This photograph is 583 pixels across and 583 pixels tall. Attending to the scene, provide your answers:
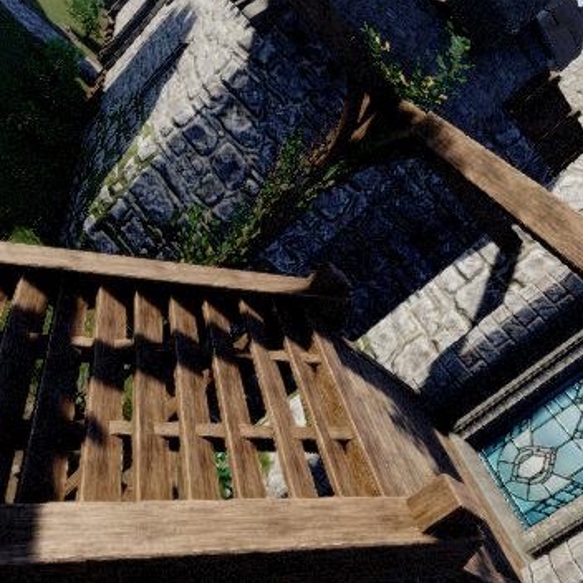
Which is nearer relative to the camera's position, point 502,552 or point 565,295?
point 502,552

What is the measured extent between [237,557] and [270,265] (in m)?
9.10

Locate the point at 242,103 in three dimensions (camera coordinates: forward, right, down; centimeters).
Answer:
(1126, -108, -414)

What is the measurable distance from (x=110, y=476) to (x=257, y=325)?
7.91 ft

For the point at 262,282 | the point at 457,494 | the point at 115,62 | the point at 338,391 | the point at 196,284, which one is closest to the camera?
the point at 457,494

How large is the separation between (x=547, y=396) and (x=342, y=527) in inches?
189

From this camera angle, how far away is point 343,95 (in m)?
10.6

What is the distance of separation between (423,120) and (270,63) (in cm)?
598

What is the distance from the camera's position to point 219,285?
6017 mm

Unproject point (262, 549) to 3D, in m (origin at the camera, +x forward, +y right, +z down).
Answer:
(3.68, -0.20, 1.69)

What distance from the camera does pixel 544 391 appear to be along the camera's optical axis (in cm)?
761

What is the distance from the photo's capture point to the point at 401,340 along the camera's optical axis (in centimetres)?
958

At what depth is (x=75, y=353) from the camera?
4.87 meters

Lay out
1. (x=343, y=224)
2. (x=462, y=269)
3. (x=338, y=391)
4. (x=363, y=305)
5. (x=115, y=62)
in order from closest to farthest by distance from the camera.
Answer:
(x=338, y=391) → (x=462, y=269) → (x=343, y=224) → (x=363, y=305) → (x=115, y=62)

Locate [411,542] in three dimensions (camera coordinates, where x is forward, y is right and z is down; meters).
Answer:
(4.10, 0.86, 1.81)

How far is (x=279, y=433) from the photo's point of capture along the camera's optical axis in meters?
4.70

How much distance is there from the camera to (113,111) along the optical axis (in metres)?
17.5

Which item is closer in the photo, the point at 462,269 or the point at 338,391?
the point at 338,391

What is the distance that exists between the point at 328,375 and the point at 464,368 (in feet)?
10.2

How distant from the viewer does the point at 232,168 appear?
11442mm

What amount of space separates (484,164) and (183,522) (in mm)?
4074

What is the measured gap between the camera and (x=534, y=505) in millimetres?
7098
